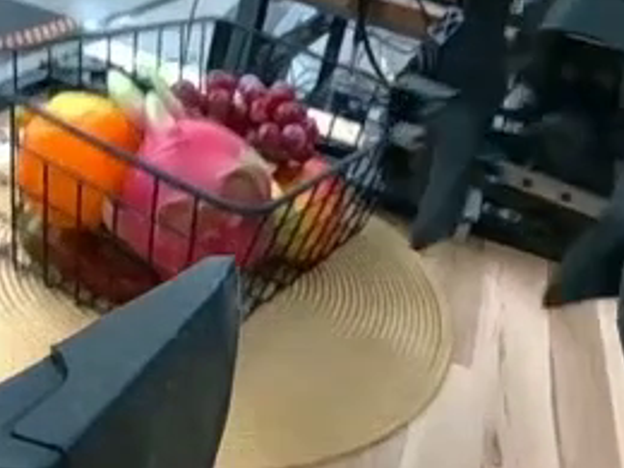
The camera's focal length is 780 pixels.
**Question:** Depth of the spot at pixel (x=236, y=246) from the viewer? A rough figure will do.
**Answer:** 43 centimetres

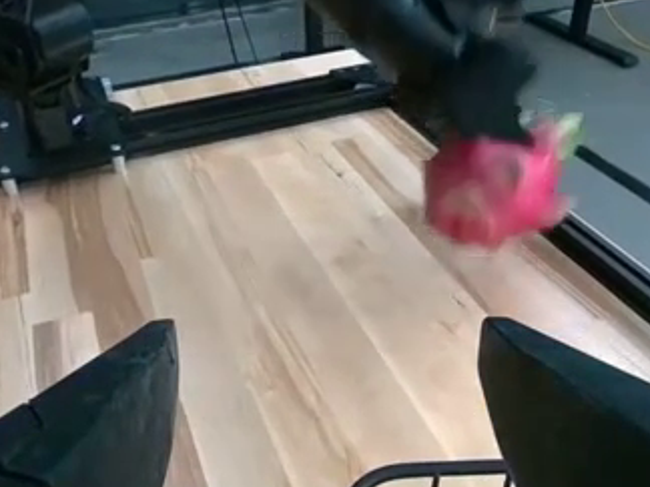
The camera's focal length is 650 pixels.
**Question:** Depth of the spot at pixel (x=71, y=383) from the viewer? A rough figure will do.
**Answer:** 8 centimetres

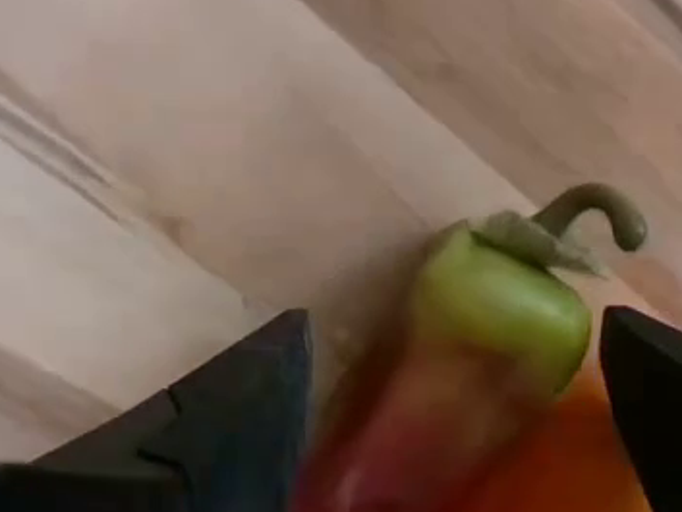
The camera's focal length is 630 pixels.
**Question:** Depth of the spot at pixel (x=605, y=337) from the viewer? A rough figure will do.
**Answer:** 10 centimetres

